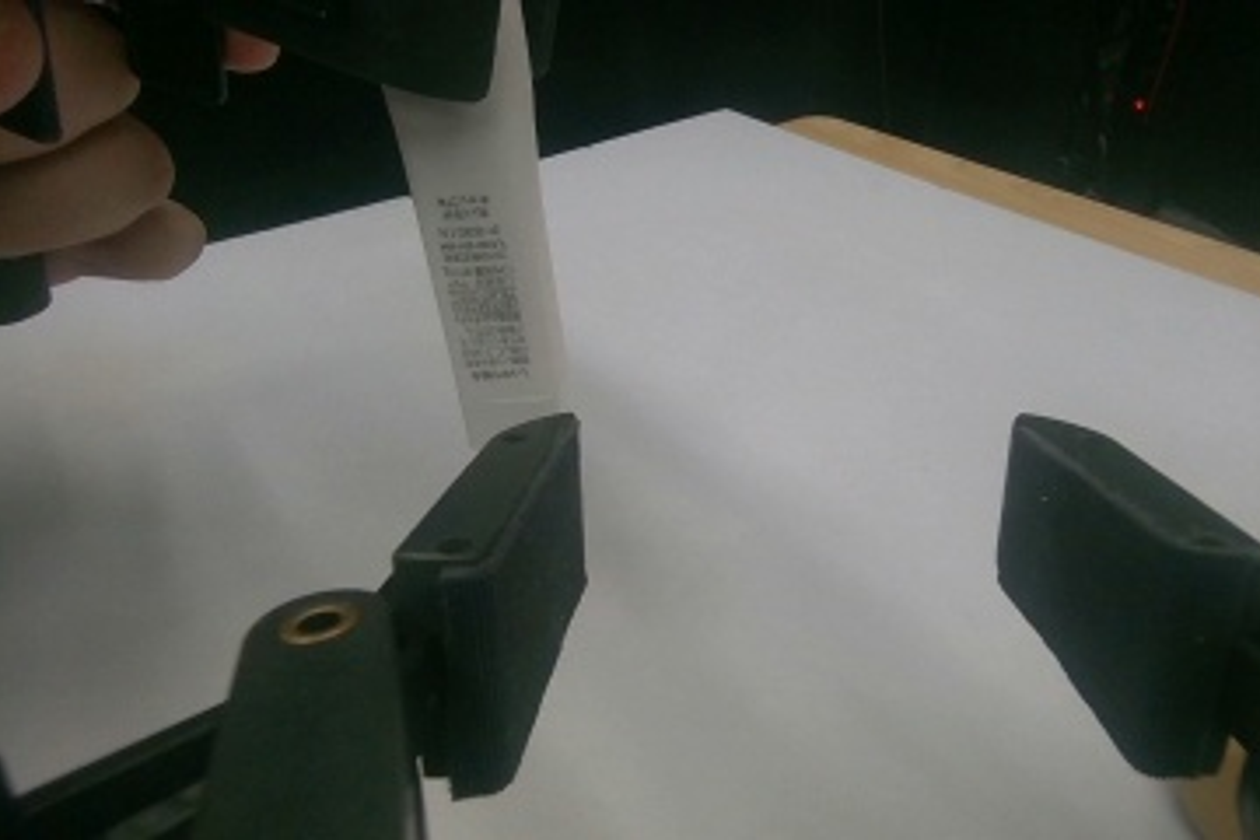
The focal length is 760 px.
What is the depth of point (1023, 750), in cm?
18.1
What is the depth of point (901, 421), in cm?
28.1
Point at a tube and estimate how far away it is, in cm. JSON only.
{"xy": [488, 264], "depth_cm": 13.6}
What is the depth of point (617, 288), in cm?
36.0
